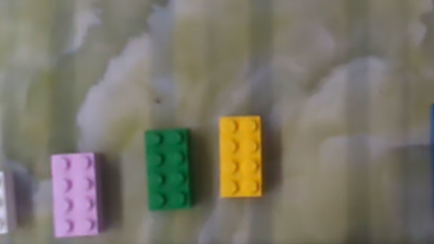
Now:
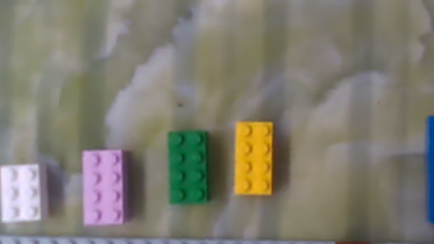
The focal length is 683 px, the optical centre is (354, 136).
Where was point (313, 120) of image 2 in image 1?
[306, 112]
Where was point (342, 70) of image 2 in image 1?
[336, 56]
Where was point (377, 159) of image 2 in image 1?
[377, 153]
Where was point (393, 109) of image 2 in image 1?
[394, 98]
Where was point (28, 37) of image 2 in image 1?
out of view
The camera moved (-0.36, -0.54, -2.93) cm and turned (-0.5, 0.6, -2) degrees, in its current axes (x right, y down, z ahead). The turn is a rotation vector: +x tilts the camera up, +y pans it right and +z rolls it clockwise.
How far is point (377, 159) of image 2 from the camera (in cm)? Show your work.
Same point in image 1: (377, 153)
Lens distortion: small
With the camera's turn undone = (377, 153) rotated by (0.5, -0.6, 2) degrees = (369, 148)
Disparity in y = 148 - 159 = -11 px
Pixels from centre = 148 - 136 = 12 px
Depth = (focal length * move down - pixels from centre * move ahead) / disparity = (683 * (-0.54) - 12 * (-2.93)) / (-11) = (-368.82 - (-35.16)) / (-11) = -333.66 / (-11) = 30.3 cm
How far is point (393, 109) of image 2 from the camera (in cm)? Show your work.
Same point in image 1: (394, 98)
Lens distortion: small
With the camera's turn undone = (394, 98) rotated by (0.5, -0.6, 2) degrees = (388, 93)
Disparity in y = 93 - 109 = -16 px
Pixels from centre = 93 - 136 = -43 px
Depth = (focal length * move down - pixels from centre * move ahead) / disparity = (683 * (-0.54) - (-43) * (-2.93)) / (-16) = (-368.82 - 125.99) / (-16) = -494.81 / (-16) = 30.9 cm
